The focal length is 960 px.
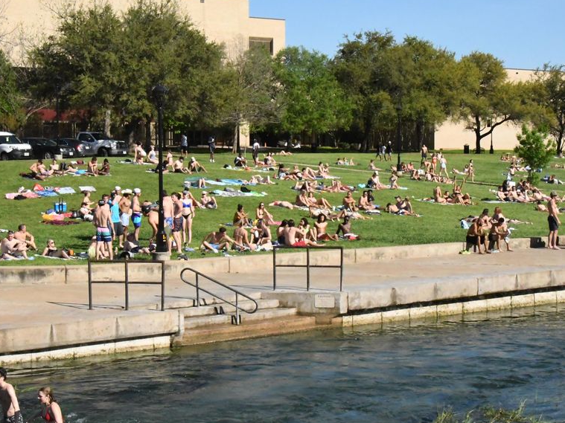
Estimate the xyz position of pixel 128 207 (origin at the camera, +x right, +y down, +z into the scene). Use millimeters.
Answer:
(-4201, -122, 26179)

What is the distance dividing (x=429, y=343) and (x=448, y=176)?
31.5 m

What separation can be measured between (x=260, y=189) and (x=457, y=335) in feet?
58.3

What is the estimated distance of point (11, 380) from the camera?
14.7 m

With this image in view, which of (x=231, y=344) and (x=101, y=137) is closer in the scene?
(x=231, y=344)

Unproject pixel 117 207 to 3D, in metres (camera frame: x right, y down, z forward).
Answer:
(-4.11, -0.09, 23.98)

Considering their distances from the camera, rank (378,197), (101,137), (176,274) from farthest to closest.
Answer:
(101,137)
(378,197)
(176,274)

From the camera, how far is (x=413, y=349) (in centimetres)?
1787

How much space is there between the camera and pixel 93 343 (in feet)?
53.2

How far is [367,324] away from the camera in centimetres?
1983

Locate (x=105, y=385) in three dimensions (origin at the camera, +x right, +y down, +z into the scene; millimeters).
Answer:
(-2729, 2684, 14745)

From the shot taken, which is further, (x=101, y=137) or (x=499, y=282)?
(x=101, y=137)

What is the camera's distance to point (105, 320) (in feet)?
53.0

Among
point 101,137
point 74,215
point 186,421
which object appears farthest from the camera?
point 101,137

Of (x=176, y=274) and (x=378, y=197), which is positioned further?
(x=378, y=197)

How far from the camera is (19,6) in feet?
245

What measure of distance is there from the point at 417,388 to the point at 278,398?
2.29m

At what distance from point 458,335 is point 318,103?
60583mm

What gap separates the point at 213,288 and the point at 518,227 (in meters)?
15.0

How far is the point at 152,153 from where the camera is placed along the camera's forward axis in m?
42.8

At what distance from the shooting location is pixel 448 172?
5280cm

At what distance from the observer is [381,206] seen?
34882 millimetres

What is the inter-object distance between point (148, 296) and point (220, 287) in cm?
176
